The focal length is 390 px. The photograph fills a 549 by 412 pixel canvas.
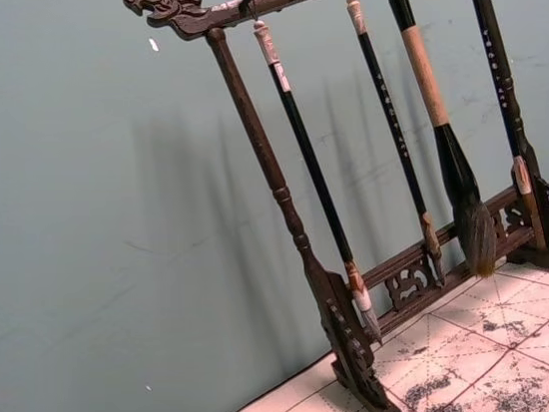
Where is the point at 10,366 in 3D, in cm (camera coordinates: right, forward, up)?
(-29.8, 44.3, -18.2)

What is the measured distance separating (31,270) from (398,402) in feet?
1.418

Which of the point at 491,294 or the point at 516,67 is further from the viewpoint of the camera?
the point at 516,67

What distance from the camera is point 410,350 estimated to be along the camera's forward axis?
0.477 m

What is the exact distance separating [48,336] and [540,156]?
30.82 inches

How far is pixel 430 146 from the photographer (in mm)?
603

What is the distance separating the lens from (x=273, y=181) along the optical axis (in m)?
0.353

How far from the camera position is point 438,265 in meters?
0.445

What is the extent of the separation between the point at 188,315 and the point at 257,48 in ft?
1.159

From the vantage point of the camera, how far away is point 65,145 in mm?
450

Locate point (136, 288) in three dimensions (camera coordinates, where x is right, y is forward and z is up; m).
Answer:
(-0.169, 0.481, -0.101)

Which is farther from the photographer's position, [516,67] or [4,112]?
[516,67]

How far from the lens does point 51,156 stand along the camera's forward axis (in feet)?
1.461

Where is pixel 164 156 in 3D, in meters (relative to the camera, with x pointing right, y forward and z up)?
(-0.134, 0.483, 0.061)

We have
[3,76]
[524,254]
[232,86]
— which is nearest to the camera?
[232,86]

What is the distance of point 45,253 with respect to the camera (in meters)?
0.448

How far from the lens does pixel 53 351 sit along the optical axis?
45.6cm

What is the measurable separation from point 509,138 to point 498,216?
99 mm

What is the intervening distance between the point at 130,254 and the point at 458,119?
1.709 ft

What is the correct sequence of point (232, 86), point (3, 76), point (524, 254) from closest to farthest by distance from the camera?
point (232, 86) < point (3, 76) < point (524, 254)

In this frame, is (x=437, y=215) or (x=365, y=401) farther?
(x=437, y=215)

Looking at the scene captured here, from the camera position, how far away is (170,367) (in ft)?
1.635

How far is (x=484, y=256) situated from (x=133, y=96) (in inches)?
17.54
